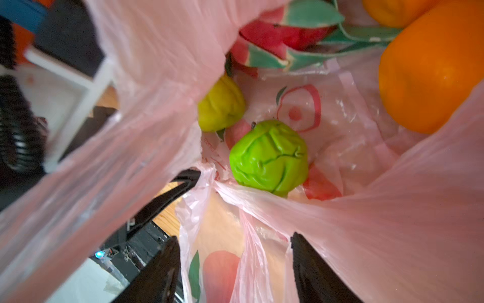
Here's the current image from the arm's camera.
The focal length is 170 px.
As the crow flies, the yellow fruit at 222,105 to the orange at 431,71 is 14.4 centimeters.
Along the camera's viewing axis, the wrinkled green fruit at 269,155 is 13.3 centimeters out.
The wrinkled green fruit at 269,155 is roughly 6.0 centimeters across.
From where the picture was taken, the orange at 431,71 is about 9.9 centimeters away.
